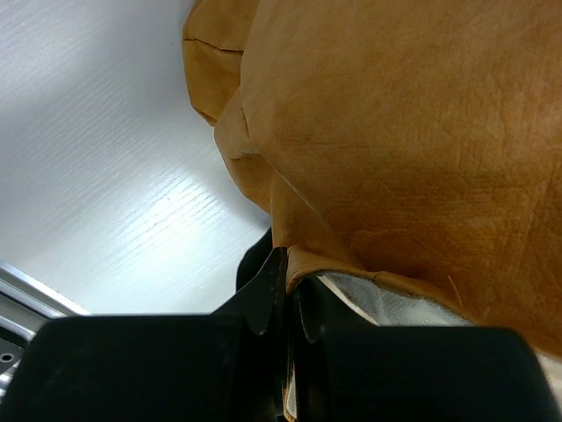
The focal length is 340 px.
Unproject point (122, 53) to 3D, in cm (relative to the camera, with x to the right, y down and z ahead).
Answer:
(-10.5, -10.2, 21.8)

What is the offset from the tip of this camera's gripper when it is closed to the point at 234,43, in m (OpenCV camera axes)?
(-0.033, -0.122, 0.060)

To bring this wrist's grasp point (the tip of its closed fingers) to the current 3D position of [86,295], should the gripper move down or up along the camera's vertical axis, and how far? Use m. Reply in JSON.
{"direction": "down", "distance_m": 0.055}

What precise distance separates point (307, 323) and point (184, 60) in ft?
0.687

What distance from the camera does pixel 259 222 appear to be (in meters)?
0.327

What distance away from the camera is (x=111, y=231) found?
277 mm

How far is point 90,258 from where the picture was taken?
0.929 ft

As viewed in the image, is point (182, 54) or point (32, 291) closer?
point (182, 54)

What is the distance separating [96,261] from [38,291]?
0.052 meters

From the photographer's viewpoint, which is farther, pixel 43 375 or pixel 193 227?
pixel 193 227

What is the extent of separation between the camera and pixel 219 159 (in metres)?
0.280

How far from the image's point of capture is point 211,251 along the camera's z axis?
324 mm

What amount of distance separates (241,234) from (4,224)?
0.593ft

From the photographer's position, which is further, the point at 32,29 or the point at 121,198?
the point at 121,198

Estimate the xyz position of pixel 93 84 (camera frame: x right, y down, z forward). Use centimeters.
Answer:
(-12.5, -8.2, 22.1)

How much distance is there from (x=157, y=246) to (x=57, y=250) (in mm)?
75

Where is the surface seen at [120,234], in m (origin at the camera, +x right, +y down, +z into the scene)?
(-0.136, 0.019, 0.282)

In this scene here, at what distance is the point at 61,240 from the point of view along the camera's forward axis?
0.266m

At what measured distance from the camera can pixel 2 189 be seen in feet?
0.764

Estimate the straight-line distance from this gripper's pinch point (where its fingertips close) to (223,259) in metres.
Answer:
0.197

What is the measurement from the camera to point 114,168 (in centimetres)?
25.3

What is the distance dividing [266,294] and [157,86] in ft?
0.647

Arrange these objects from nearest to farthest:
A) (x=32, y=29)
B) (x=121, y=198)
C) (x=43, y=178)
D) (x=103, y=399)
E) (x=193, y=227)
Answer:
(x=103, y=399)
(x=32, y=29)
(x=43, y=178)
(x=121, y=198)
(x=193, y=227)

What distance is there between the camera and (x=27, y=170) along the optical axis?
0.233 metres

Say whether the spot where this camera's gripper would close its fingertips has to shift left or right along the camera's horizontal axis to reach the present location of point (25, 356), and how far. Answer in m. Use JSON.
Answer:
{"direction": "left", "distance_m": 0.026}

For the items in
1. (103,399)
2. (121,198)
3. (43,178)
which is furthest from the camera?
(121,198)

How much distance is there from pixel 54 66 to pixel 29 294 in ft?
0.609
